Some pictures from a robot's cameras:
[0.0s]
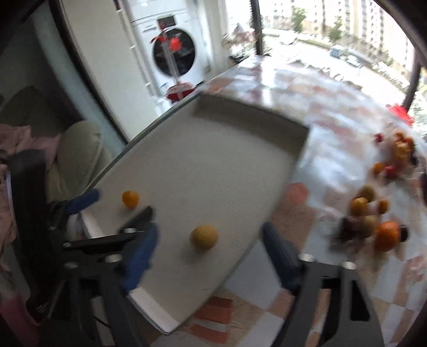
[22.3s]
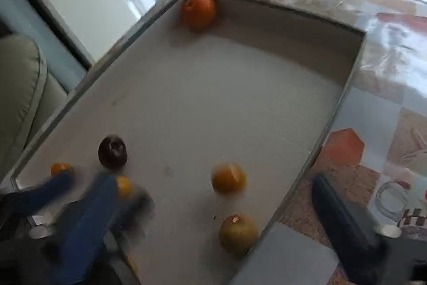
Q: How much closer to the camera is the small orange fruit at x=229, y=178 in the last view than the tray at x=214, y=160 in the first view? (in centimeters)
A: 5 cm
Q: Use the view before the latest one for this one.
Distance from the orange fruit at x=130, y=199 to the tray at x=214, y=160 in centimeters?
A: approx. 12 cm
